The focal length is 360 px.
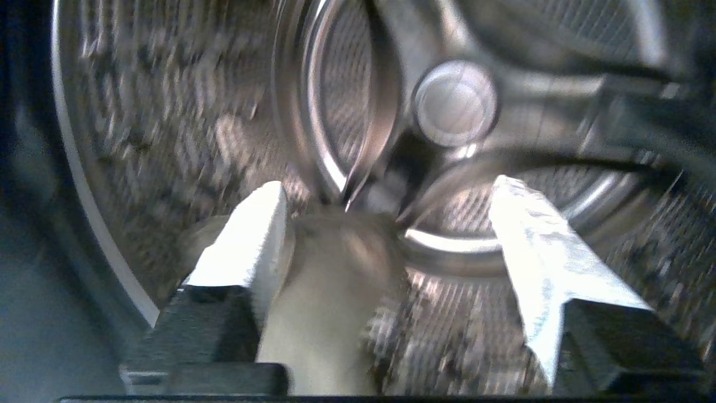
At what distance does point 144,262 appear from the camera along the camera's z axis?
0.31 metres

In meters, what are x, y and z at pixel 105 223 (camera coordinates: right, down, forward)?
(-0.208, 0.017, 0.291)

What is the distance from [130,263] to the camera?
0.989 feet

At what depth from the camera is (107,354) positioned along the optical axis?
26.1cm

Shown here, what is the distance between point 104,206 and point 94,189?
17 millimetres

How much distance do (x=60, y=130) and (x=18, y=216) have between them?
0.06 metres

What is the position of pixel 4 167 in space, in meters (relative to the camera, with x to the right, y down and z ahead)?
(-0.217, -0.021, 0.217)

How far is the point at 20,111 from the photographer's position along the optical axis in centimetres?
22.2

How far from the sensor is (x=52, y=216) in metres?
0.26

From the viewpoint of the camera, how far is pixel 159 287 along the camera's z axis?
30.8 centimetres

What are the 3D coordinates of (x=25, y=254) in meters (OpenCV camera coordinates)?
(-0.224, 0.035, 0.238)

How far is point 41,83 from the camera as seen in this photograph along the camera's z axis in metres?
0.23

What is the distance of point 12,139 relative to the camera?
22.1 centimetres

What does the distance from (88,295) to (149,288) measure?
0.143 ft

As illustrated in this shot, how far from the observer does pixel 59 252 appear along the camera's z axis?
0.26 meters

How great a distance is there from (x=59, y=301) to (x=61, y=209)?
0.217 feet
